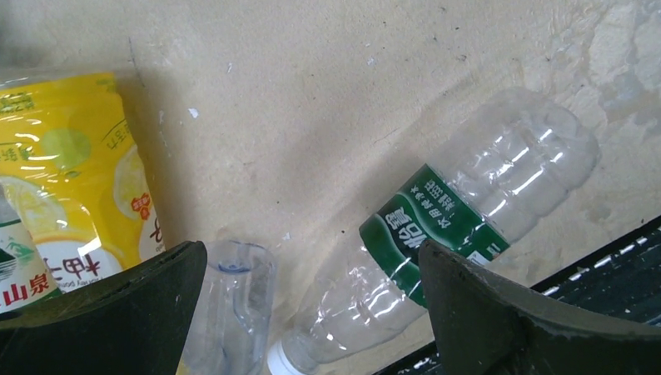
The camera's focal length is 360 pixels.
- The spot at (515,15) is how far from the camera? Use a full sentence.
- The spot at (515,15) appears at a camera distance of 20.6 cm.
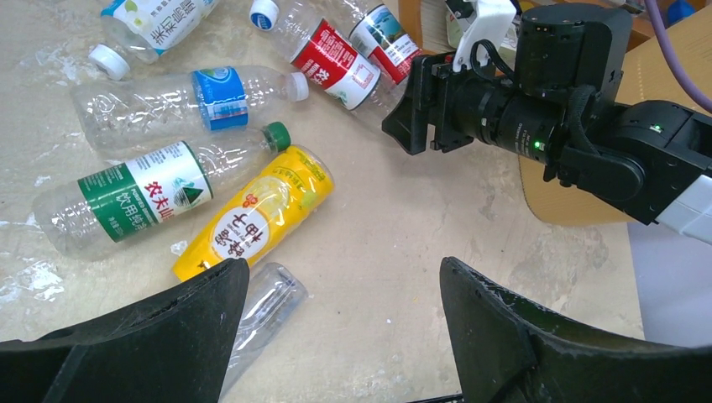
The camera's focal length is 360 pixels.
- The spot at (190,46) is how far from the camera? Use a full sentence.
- The spot at (190,46) appears at a camera distance of 40.9 cm.
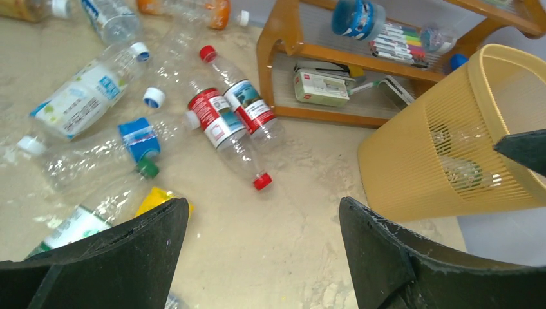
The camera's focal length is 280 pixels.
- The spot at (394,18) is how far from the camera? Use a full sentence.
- The spot at (394,18) appears at a camera distance of 58.1 cm.
